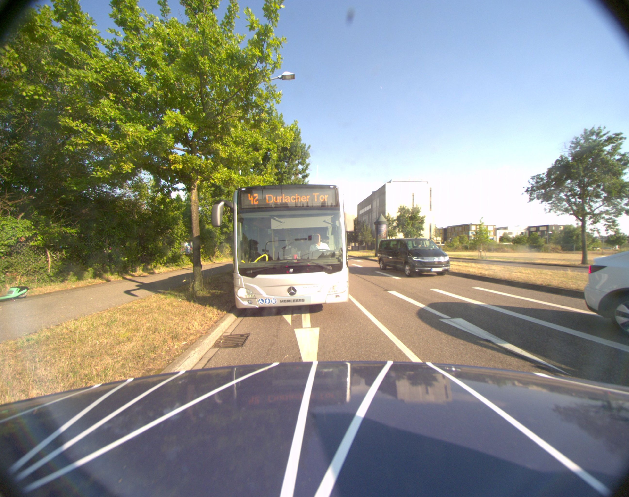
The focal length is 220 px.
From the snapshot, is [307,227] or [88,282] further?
[88,282]

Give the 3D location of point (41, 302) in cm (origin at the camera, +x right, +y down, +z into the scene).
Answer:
(-749, 142, 602)

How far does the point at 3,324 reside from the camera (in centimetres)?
442

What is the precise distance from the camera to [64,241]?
7730 millimetres

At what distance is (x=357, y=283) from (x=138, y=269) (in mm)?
10705

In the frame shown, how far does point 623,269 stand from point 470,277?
6.58 metres

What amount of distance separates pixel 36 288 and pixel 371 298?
10423mm

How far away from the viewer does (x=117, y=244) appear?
32.2ft

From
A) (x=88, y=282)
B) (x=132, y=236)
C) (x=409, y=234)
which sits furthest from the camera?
(x=409, y=234)

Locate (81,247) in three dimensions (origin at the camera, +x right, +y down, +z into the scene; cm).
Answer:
(-873, -14, 824)

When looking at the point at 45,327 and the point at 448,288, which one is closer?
the point at 45,327

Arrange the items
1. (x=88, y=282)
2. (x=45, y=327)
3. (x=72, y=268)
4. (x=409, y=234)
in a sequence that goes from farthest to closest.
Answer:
(x=409, y=234), (x=88, y=282), (x=72, y=268), (x=45, y=327)

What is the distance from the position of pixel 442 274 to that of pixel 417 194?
7622 centimetres

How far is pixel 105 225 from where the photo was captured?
9.46 meters

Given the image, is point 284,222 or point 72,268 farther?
point 72,268

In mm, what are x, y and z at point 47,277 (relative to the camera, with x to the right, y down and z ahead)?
(-8568, 828, 7054)

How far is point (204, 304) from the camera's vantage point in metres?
5.96

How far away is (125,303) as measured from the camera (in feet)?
20.1

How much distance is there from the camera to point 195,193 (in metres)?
6.53

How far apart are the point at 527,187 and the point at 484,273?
15591 mm

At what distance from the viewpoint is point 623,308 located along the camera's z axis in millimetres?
3427

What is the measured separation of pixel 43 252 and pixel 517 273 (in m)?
18.7

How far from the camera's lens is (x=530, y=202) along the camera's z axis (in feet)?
67.3
